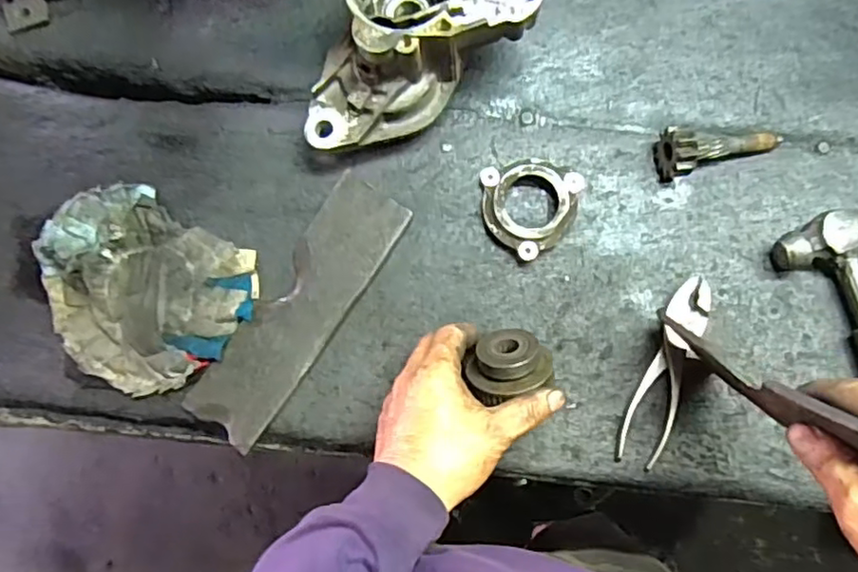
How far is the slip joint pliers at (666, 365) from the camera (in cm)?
50.0
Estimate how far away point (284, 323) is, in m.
0.512
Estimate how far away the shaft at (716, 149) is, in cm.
50.9
